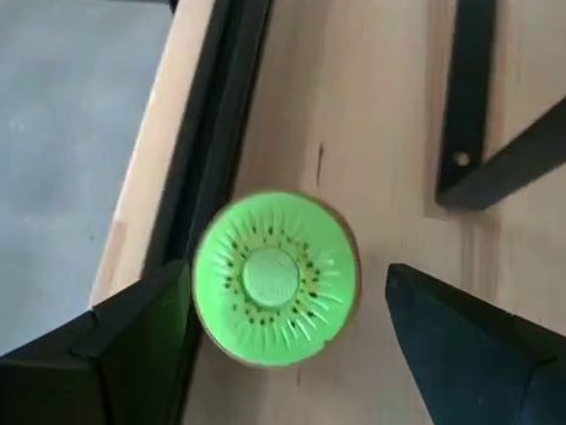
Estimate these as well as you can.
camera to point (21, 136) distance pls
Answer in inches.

43.7 inches

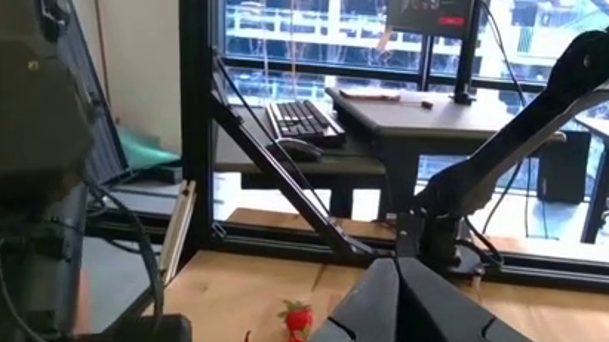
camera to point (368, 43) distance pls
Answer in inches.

136.6 inches

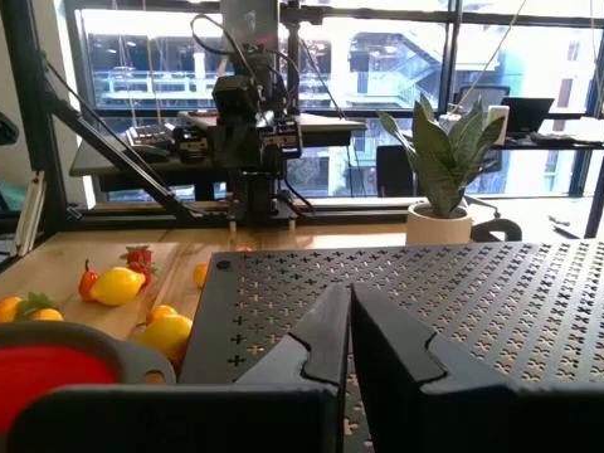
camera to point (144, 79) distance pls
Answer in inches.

133.4 inches

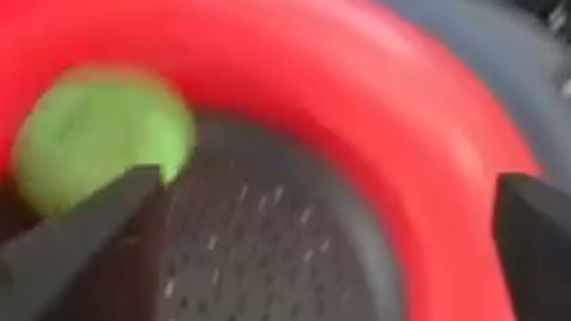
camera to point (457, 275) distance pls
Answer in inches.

8.7 inches

